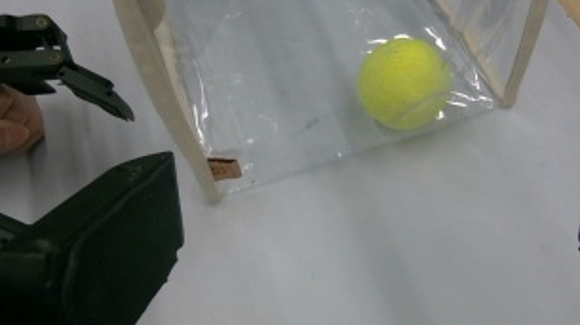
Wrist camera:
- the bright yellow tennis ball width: 63 mm
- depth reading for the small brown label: 253 mm
